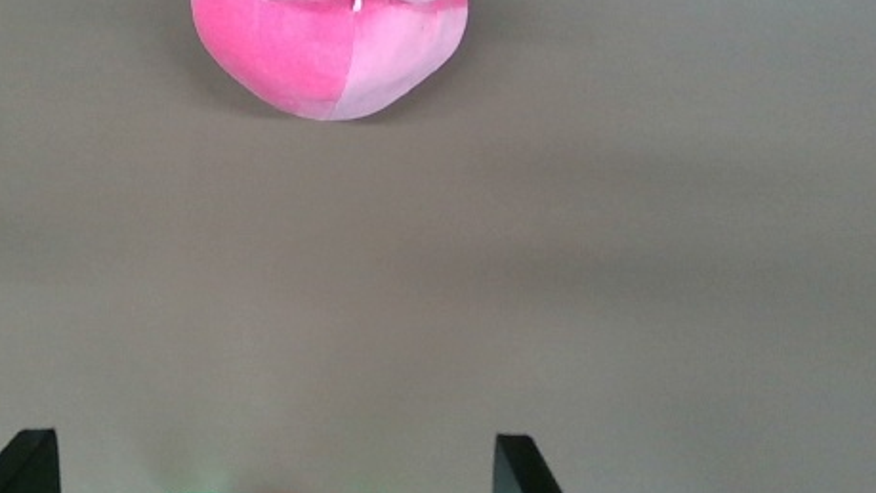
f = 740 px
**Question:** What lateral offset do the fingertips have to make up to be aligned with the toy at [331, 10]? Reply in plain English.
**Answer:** The left/right gap between the gripper fingers and the toy at [331, 10] measures 0.011 m to the right.

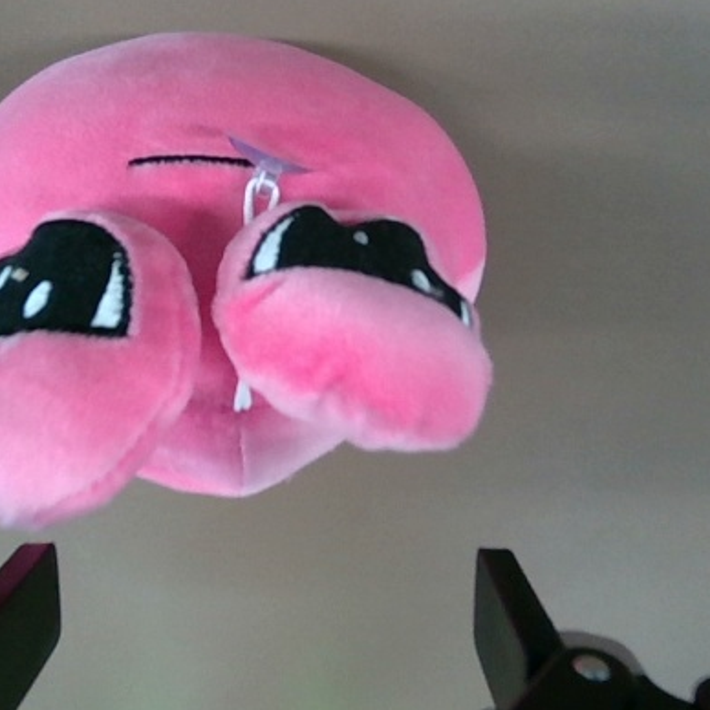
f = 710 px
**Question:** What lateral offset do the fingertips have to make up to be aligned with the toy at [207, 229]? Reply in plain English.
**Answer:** The left/right gap between the gripper fingers and the toy at [207, 229] measures 0.016 m to the left.

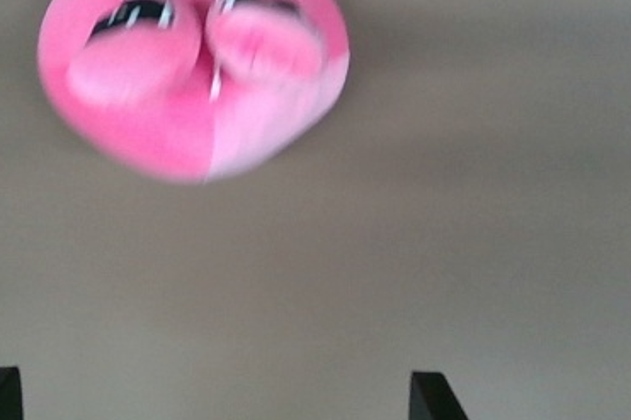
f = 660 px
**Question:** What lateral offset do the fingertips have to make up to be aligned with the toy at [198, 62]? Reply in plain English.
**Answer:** The left/right gap between the gripper fingers and the toy at [198, 62] measures 0.020 m to the left.

